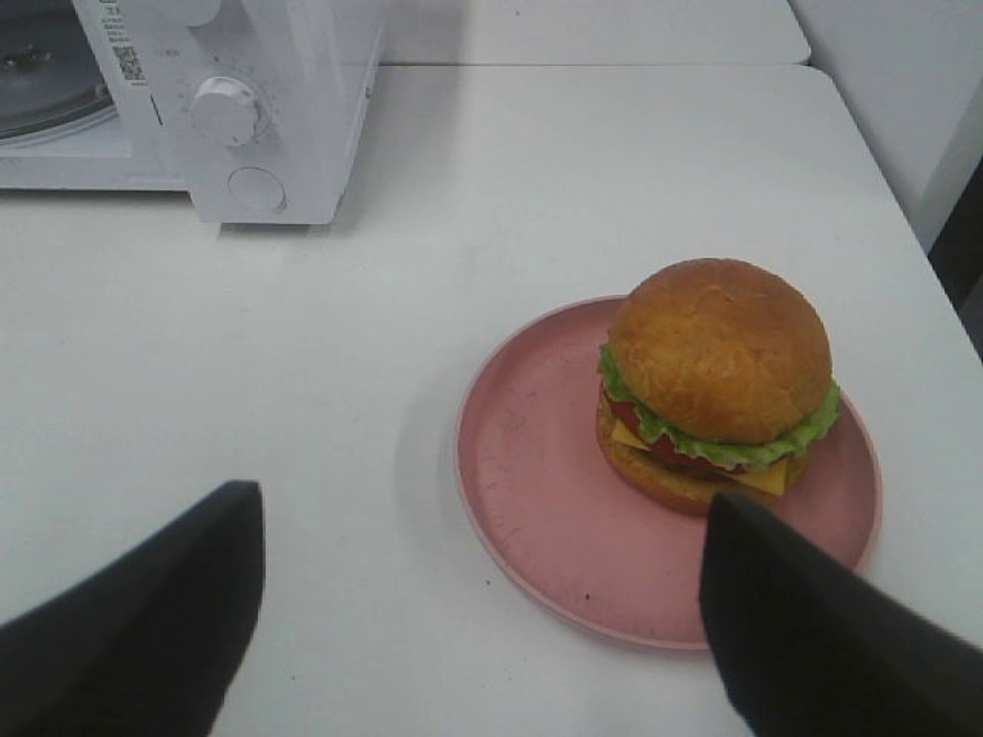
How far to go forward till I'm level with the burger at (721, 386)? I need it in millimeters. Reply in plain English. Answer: 195 mm.
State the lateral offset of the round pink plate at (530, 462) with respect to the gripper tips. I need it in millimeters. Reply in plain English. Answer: Something like 25 mm to the right.
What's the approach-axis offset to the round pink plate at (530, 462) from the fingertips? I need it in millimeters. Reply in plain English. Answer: The round pink plate at (530, 462) is 246 mm ahead.
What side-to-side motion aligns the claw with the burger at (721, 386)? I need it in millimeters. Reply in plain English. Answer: 101 mm to the right or so.
